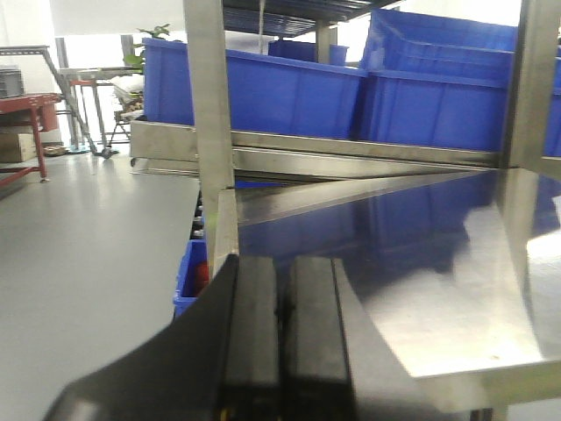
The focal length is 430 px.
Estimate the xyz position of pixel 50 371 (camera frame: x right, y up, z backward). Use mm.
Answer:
(-668, -545, -1325)

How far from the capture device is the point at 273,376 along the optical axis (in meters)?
0.075

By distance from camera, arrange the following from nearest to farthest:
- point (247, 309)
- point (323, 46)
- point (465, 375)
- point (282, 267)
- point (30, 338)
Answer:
point (247, 309), point (465, 375), point (282, 267), point (30, 338), point (323, 46)

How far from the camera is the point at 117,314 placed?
162.6 centimetres

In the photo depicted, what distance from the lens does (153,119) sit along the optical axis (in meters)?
0.859

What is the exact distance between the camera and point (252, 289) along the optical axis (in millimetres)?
100

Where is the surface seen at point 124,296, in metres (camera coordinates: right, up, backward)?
(-0.589, -0.423, -1.749)

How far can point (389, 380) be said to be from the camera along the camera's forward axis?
0.071 metres

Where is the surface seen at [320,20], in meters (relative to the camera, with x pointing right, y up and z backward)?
(0.264, 0.915, -2.338)

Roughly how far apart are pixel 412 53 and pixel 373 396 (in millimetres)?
837

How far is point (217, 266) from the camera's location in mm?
505

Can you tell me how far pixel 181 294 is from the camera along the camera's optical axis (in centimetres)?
95.5

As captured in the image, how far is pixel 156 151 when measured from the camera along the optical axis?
2.600 feet

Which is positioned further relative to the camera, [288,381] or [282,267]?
[282,267]

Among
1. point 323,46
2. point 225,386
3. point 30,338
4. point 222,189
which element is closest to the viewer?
point 225,386

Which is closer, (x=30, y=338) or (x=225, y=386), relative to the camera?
(x=225, y=386)

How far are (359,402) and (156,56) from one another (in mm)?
840

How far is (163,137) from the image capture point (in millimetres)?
788

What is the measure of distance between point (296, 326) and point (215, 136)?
26.81 inches

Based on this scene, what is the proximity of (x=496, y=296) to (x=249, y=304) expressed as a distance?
0.368m

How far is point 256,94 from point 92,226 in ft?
6.478

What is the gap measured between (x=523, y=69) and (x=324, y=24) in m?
1.755

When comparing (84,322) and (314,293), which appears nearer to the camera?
(314,293)
